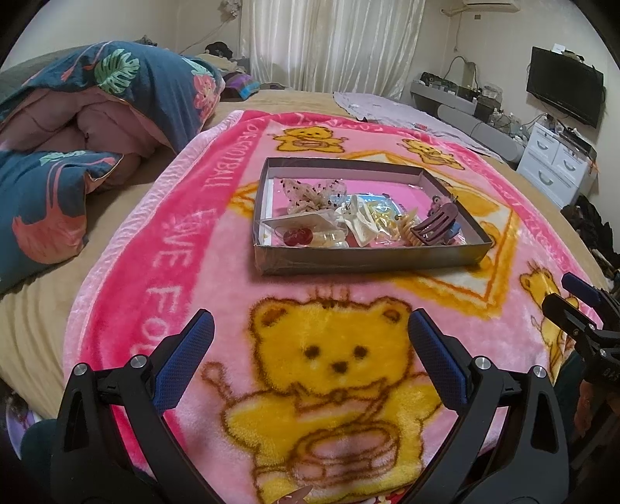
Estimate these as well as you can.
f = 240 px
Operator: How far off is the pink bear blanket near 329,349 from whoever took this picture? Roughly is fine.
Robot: 18 cm
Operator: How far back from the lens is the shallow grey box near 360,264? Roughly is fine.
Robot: 24 cm
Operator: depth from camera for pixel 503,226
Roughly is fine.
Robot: 37 cm
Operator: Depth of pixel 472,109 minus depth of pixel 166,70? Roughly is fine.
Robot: 140 cm
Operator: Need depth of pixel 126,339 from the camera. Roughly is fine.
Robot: 16 cm
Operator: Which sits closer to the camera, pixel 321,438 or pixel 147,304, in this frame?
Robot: pixel 321,438
